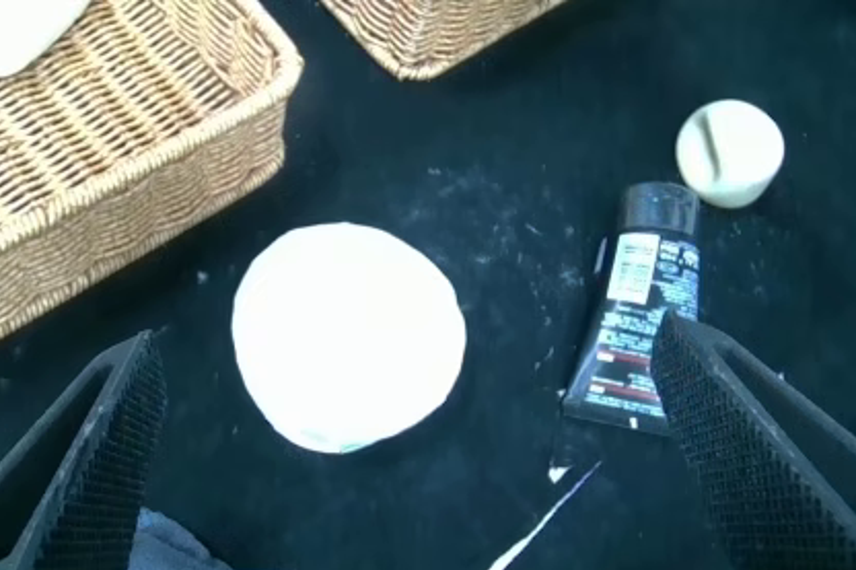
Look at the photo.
If the image were flipped horizontally, which would be further left, the black tube or the white roll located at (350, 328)?
the black tube

To move the view from the black tube over to the white roll, should the camera pan left or right?
left

